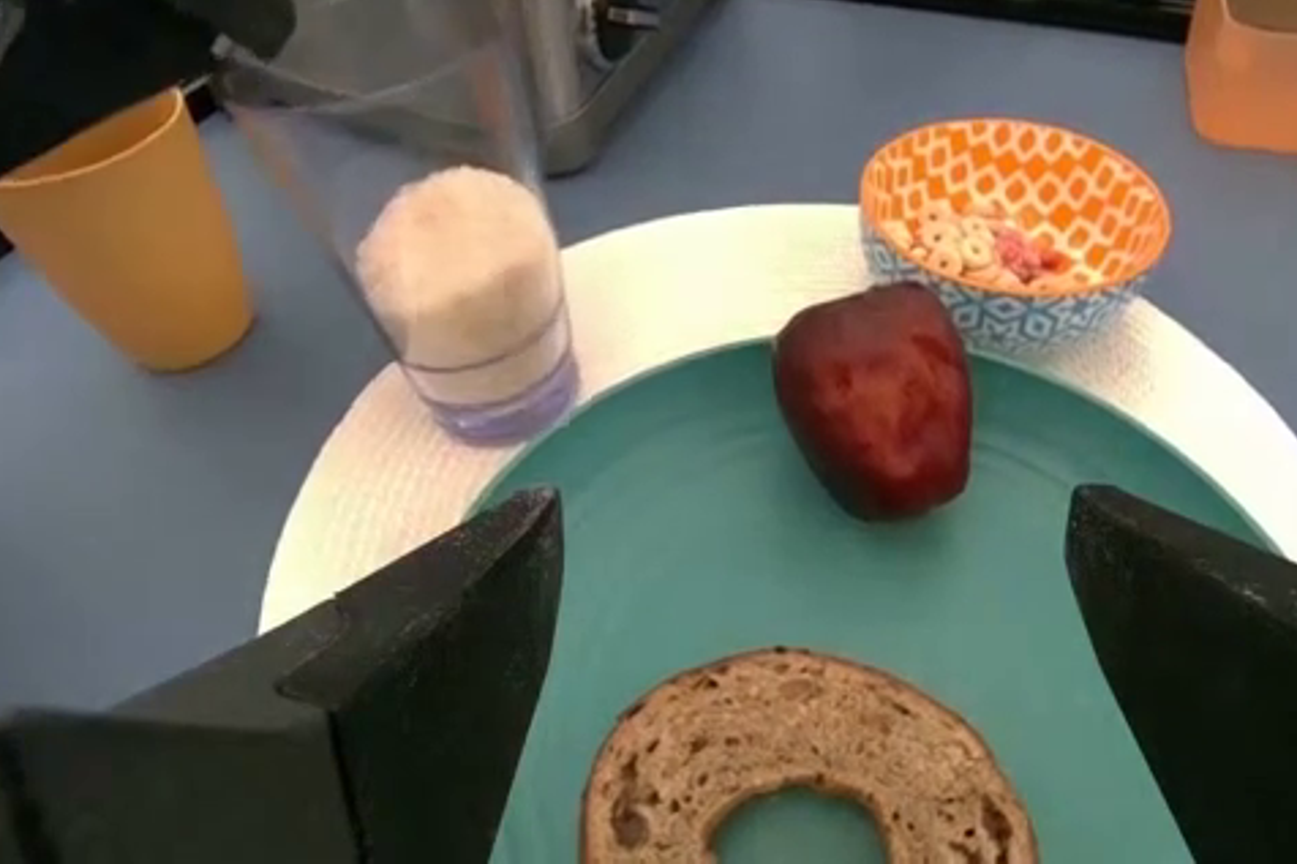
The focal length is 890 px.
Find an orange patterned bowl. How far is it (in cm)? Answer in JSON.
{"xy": [1012, 222], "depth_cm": 40.9}
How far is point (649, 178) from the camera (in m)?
0.479
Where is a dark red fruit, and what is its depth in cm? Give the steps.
Location: (878, 396)
Edge pixels: (846, 298), (917, 513)
Span in the image = √((917 - 846)² + (513 - 298)²) = 226 px
Real span ≈ 7.1 cm
Depth = focal length · real span / span in the image = 890 · 7.1 / 226 = 28.0 cm
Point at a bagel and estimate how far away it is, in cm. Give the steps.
Location: (802, 753)
Edge pixels: (600, 754), (987, 754)
Span in the image = 987 - 600 = 387 px
Real span ≈ 9.9 cm
Depth = focal length · real span / span in the image = 890 · 9.9 / 387 = 22.8 cm
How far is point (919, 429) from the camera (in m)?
0.266
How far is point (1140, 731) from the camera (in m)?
0.091
